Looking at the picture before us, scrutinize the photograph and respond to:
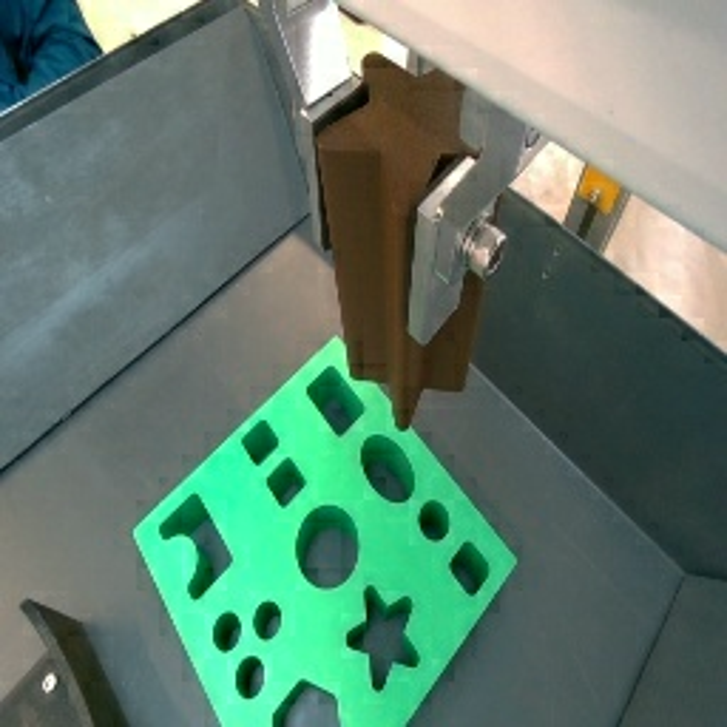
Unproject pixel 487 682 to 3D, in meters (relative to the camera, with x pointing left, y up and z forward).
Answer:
(-0.112, -0.204, 0.372)

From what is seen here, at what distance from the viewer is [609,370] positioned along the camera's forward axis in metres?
0.380

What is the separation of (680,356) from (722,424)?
49 mm

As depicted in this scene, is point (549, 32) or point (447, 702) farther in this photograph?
point (447, 702)

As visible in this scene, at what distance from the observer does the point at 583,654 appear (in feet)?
1.250

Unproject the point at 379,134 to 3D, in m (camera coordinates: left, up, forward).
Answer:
(-0.007, 0.049, 0.126)

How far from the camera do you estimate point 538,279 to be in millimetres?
393

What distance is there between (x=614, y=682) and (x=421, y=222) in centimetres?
40.4

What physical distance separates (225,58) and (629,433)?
1.762 ft

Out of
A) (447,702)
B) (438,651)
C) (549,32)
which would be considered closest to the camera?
(549,32)

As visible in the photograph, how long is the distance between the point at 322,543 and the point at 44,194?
15.58 inches

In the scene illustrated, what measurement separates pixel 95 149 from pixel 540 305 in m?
0.479

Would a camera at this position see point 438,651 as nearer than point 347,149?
No

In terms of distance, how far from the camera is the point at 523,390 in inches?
18.23

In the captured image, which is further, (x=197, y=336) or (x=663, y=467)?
(x=197, y=336)

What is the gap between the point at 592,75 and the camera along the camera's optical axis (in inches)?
2.56

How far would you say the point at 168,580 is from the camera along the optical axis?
0.361 m

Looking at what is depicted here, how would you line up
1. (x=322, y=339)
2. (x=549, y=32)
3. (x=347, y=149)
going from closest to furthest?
(x=549, y=32)
(x=347, y=149)
(x=322, y=339)

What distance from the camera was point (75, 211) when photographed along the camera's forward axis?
0.473 m

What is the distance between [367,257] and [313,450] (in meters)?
0.279

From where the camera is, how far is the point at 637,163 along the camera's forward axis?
0.066m

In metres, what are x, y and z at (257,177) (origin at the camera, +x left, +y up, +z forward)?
(0.126, 0.179, 0.567)

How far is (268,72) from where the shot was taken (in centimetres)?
56.4
